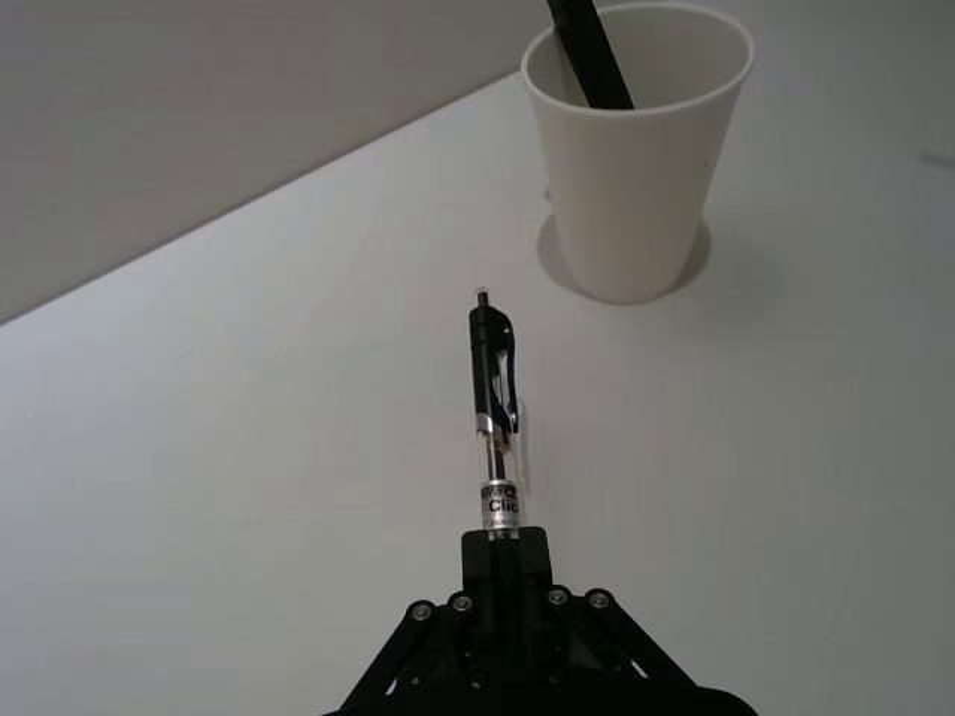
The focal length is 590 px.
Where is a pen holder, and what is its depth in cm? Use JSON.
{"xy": [642, 166], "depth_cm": 22.7}
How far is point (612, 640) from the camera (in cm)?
13.6
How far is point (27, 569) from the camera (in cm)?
24.5
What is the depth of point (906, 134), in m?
0.358
